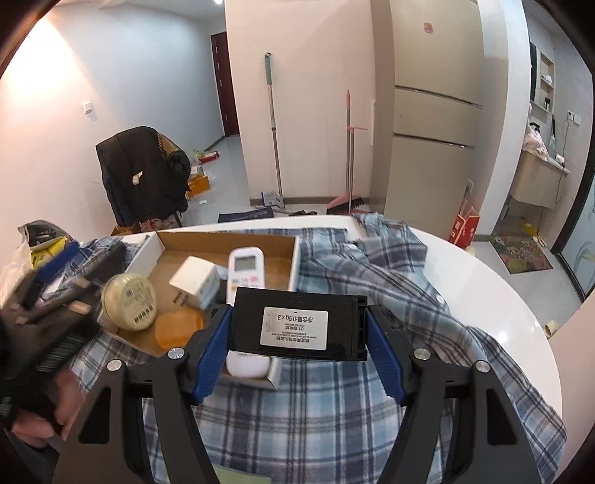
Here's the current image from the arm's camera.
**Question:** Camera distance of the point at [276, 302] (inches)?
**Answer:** 4.3

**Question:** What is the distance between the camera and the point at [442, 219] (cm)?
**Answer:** 121.7

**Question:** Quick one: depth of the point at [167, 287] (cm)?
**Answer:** 28.7

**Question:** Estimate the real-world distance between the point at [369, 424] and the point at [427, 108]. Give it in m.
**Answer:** 1.193

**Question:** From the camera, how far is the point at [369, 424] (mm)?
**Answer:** 155

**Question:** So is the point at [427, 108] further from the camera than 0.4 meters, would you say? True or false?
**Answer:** true

